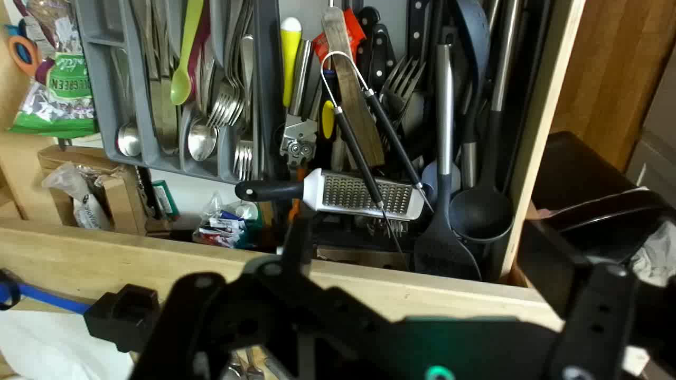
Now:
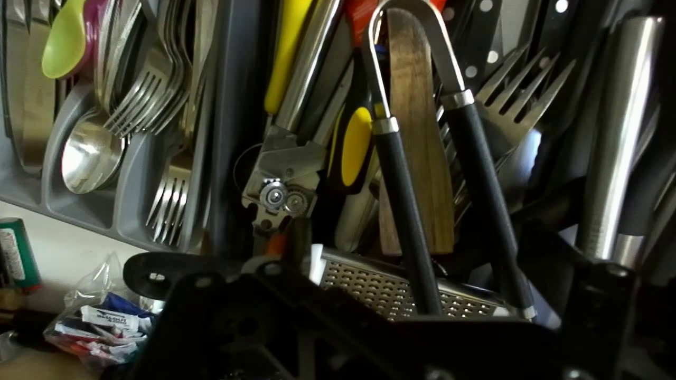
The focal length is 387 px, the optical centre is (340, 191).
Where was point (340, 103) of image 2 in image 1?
[319, 98]
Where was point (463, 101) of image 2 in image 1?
[369, 94]
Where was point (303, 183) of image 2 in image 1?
[308, 139]
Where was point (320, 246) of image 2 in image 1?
[319, 169]
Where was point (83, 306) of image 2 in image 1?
[210, 218]
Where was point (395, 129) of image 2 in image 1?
[340, 111]
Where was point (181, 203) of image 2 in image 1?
[249, 159]
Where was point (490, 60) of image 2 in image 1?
[389, 64]
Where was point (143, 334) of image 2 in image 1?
[242, 230]
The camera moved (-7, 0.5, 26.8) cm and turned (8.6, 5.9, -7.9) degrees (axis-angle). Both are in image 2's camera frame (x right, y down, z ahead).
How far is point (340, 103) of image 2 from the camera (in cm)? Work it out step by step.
Same point in image 1: (319, 98)
Lens distortion: small
Corrected for the turn = (319, 98) rotated by (-8.6, -5.9, 7.9) degrees = (289, 152)
Disparity in x = 289 - 340 = -51 px
Pixels from centre = 289 - 340 = -51 px
Depth = (focal length · move right - pixels from centre · move ahead) / disparity = (387 · (-7) - (-51) · 26.8) / (-51) = (-2709 - (-1366.8)) / (-51) = -1342.2 / (-51) = 26.3 cm
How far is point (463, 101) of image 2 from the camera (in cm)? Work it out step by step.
Same point in image 1: (369, 94)
Lens distortion: small
Corrected for the turn = (369, 94) rotated by (-8.6, -5.9, 7.9) degrees = (338, 156)
Disparity in x = 338 - 463 = -125 px
Pixels from centre = 338 - 340 = -2 px
Depth = (focal length · move right - pixels from centre · move ahead) / disparity = (387 · (-7) - (-2) · 26.8) / (-125) = (-2709 - (-53.6)) / (-125) = -2655.4 / (-125) = 21.2 cm
